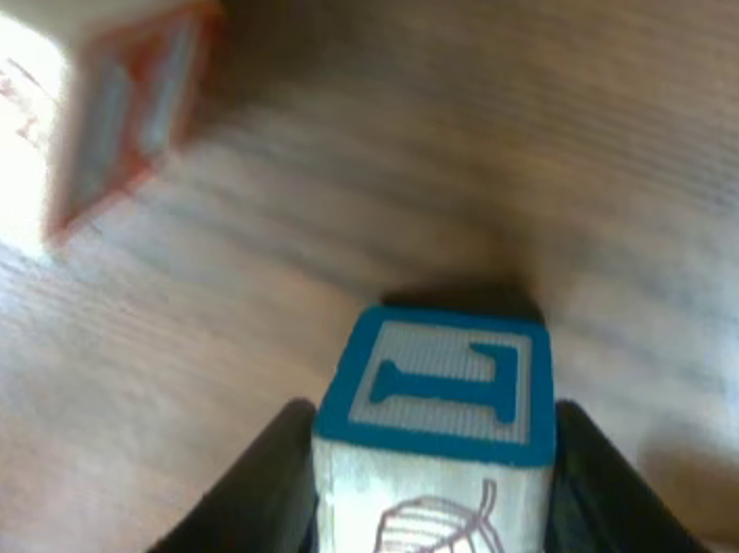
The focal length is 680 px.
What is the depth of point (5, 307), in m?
0.13
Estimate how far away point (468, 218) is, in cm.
10.0
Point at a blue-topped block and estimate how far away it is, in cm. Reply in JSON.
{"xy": [439, 391], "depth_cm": 8.6}
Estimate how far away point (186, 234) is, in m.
0.11
